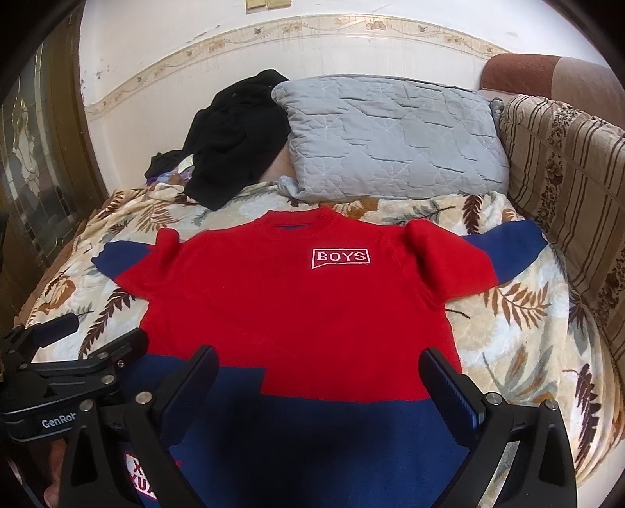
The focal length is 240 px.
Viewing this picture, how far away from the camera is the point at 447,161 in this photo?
43.1 cm

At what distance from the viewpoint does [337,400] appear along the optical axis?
0.20 metres

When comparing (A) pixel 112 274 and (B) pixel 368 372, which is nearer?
(B) pixel 368 372

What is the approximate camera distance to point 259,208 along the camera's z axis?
501 millimetres

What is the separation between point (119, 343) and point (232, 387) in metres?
0.14

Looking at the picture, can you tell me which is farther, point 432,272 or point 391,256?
point 391,256

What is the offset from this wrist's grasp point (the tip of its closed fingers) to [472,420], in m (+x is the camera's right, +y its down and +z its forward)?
(0.050, 0.011, -0.073)

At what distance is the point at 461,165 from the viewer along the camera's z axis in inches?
16.95

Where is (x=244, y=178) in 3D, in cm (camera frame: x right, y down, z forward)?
(-18.8, -25.0, 56.8)

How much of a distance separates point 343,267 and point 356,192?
200 millimetres

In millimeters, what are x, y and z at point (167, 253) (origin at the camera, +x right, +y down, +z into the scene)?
(-253, -38, 350)

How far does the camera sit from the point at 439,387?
84mm

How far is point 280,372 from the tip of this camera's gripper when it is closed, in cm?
11.9

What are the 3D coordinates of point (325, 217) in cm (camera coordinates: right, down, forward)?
(1.5, -10.2, 41.3)

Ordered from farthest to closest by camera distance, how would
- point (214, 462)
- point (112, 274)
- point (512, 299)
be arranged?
1. point (112, 274)
2. point (512, 299)
3. point (214, 462)

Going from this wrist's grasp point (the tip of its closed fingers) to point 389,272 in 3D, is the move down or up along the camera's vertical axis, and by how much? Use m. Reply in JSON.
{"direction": "up", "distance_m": 0.041}

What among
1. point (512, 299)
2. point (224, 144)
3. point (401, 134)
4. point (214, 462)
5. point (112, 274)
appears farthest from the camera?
point (224, 144)

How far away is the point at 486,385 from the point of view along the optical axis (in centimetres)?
18.9

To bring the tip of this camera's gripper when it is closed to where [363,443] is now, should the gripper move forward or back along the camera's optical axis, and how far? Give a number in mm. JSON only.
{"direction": "forward", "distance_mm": 35}

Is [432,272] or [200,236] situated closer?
[432,272]

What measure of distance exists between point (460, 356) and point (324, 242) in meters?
0.26

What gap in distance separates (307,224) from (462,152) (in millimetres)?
404

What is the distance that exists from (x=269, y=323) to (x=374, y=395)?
0.14m

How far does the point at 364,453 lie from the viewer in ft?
0.52

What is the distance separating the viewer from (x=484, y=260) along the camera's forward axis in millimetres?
304

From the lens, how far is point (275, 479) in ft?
0.47

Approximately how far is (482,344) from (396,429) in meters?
0.15
